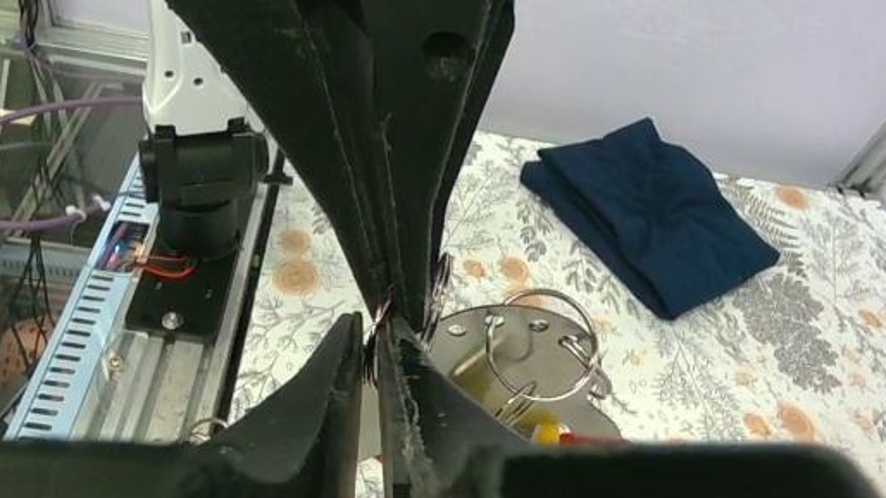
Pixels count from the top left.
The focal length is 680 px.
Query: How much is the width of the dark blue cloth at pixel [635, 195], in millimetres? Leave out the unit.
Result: 208
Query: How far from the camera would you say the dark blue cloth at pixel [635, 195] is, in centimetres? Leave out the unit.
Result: 67.6
